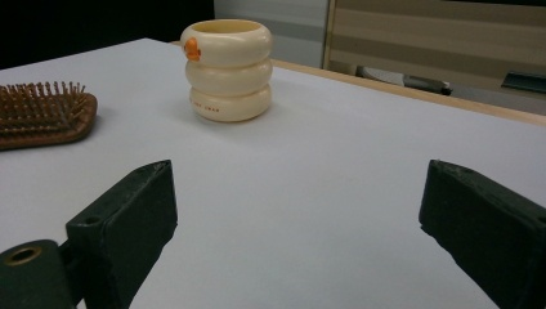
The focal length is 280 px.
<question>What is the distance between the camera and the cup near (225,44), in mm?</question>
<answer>278 millimeters, roughly.</answer>
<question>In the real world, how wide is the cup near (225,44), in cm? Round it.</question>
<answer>That'd be about 10 centimeters.</answer>
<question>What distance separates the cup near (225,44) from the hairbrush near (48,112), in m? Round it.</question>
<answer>Approximately 0.20 meters.</answer>
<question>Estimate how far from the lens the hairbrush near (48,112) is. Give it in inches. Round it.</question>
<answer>The camera is 11 inches from the hairbrush near (48,112).</answer>
